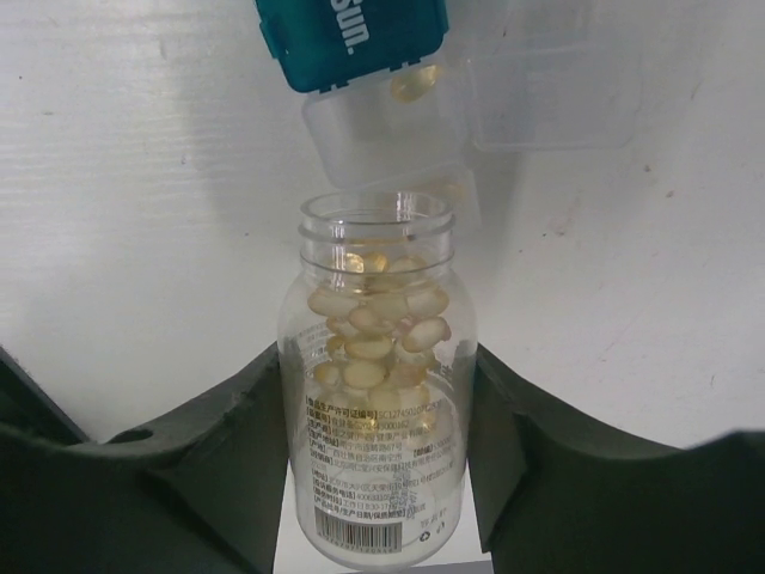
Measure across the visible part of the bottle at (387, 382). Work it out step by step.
True size ~ 4.8 cm
Edge pixels: (283, 382), (471, 382)
Size in pixels = 471 - 283 = 188 px
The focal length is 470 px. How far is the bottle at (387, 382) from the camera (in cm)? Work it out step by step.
Depth = focal length * true size / size in pixels = 470 * 4.8 / 188 = 12.0 cm
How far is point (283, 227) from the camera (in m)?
0.17
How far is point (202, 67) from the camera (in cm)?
12.8
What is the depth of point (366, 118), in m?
0.14
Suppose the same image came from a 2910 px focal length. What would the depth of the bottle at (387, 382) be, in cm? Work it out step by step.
Depth = focal length * true size / size in pixels = 2910 * 4.8 / 188 = 74.3 cm
